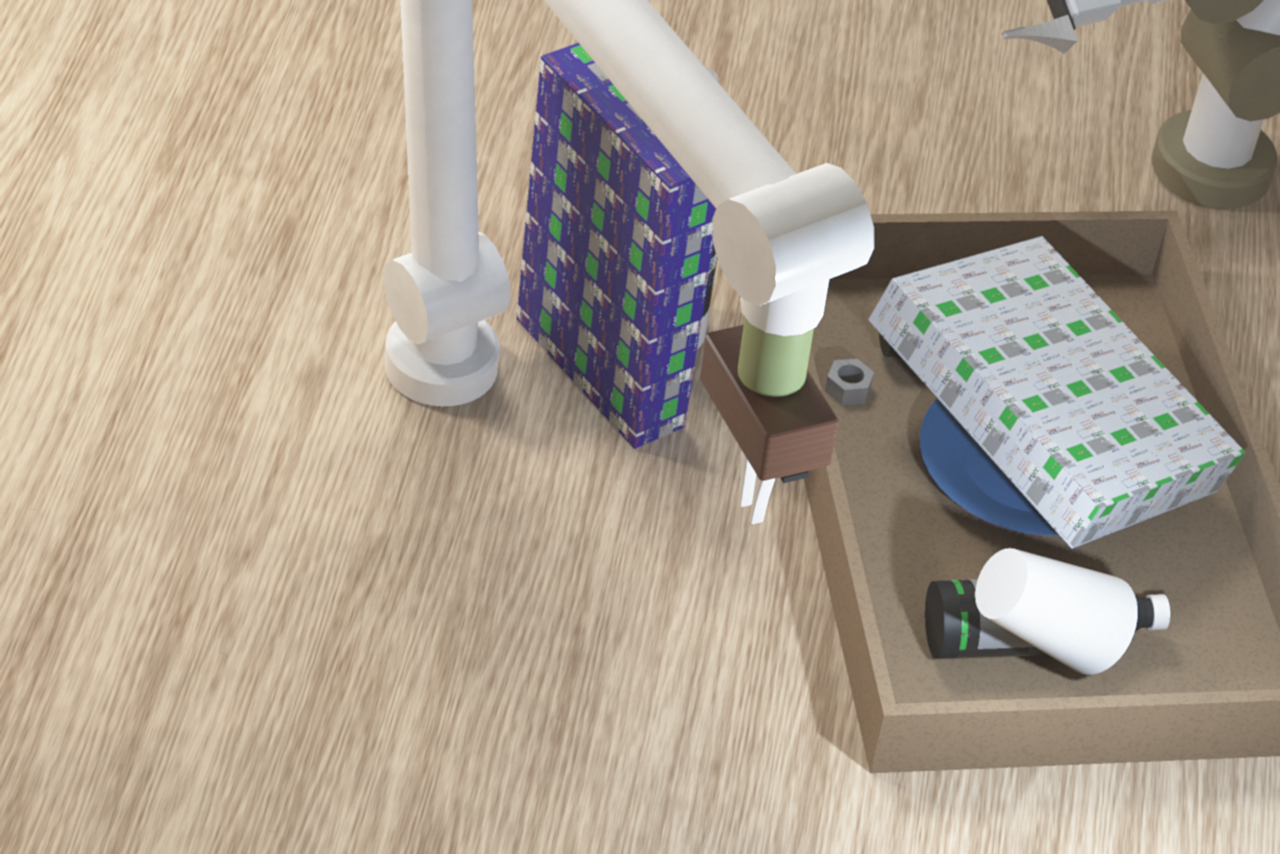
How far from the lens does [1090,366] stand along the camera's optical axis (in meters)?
2.635

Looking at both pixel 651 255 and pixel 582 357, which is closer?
pixel 651 255

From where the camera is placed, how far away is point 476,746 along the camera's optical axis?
242.4 cm

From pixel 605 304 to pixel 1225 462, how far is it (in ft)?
1.838

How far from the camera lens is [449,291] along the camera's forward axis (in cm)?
261.1

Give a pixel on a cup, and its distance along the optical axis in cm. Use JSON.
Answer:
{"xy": [1059, 608], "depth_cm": 240.0}

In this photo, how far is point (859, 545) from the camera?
8.588 ft

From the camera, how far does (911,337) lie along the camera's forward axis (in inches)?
103.01

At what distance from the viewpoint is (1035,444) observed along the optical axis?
8.326ft

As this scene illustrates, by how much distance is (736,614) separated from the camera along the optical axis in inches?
100.45

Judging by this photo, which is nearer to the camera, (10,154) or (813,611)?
(813,611)

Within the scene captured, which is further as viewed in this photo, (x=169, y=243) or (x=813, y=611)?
(x=169, y=243)

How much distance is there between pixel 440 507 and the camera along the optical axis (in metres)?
2.605

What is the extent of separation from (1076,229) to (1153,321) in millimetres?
115

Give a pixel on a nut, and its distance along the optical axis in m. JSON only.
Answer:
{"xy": [852, 374], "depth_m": 2.756}

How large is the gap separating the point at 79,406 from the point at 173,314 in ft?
0.471

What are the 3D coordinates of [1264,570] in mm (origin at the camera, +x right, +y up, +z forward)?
(549, -126, 2627)

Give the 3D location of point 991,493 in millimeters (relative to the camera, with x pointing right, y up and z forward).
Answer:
(314, -59, 2672)

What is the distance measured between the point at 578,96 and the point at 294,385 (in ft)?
1.280
